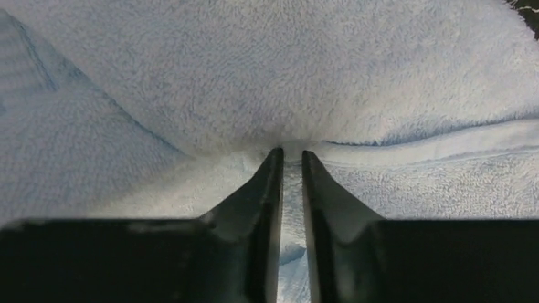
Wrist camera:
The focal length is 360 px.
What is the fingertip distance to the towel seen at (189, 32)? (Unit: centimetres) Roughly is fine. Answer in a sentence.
The Euclidean distance from the gripper fingertips to the towel seen at (189, 32) is 7 cm.
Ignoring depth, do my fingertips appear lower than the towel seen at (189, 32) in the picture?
Yes.
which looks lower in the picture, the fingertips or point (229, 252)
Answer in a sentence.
In the picture, point (229, 252) appears lower than the fingertips.
